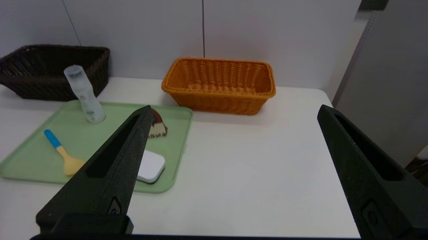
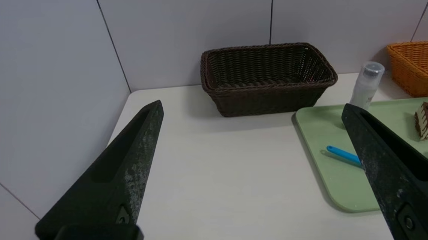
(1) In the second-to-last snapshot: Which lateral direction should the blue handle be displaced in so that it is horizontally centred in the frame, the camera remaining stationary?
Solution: Right.
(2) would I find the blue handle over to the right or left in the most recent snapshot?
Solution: Right.
